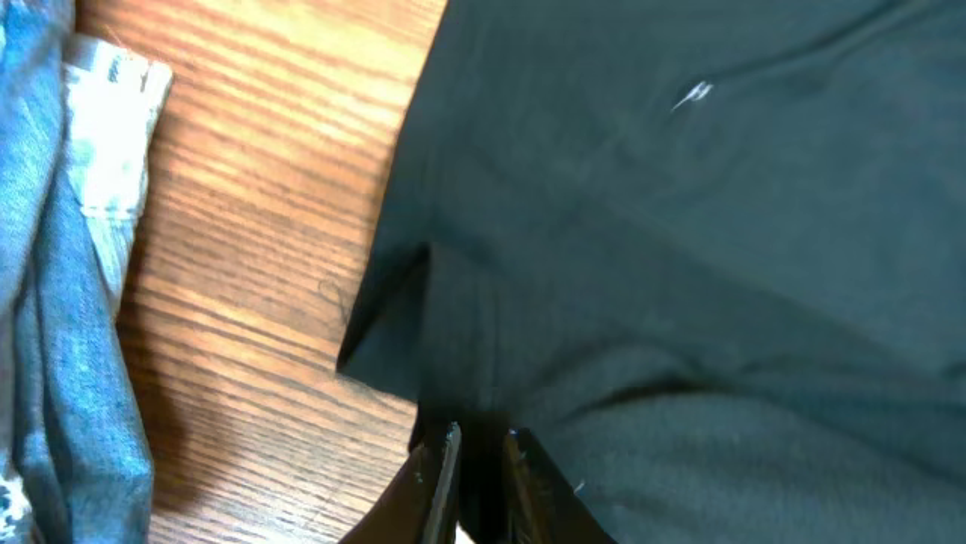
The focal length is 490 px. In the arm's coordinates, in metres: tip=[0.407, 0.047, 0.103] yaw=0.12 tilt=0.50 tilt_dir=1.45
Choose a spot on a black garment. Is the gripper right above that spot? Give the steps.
Black garment: pixel (666, 280)
Going straight down, the gripper lands at: (448, 363)
Gap right in the image ≈ 0.093 m
Gap up in the image ≈ 0.034 m
Image right, in the arm's axes = (cos(yaw), sin(yaw)) = (cos(0.12), sin(0.12)) = (0.993, 0.120)
Image up, in the arm's axes = (-sin(yaw), cos(yaw)) = (-0.120, 0.993)
Move = gap right × image right + gap up × image up = 0.093 × (0.993, 0.120) + 0.034 × (-0.120, 0.993) = (0.088, 0.045) m
New position = tip + move = (0.407, 0.047) + (0.088, 0.045) = (0.495, 0.092) m
Length of the move = √(0.088² + 0.045²) = 0.099 m
Lined up (within 0.02 m)? 0.099 ≥ 0.02, so no
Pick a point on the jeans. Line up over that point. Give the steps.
Jeans: pixel (82, 91)
Going straight down, the gripper lands at: (448, 363)
Gap right in the image ≈ -0.121 m
Gap up in the image ≈ 0.092 m
Image right, in the arm's axes = (cos(yaw), sin(yaw)) = (cos(0.12), sin(0.12)) = (0.993, 0.120)
Image up, in the arm's axes = (-sin(yaw), cos(yaw)) = (-0.120, 0.993)
Move = gap right × image right + gap up × image up = -0.121 × (0.993, 0.120) + 0.092 × (-0.120, 0.993) = (-0.131, 0.077) m
New position = tip + move = (0.407, 0.047) + (-0.131, 0.077) = (0.276, 0.124) m
Length of the move = √((-0.131)² + 0.077²) = 0.152 m
Lined up before the move (within 0.02 m)? 0.152 ≥ 0.02, so no
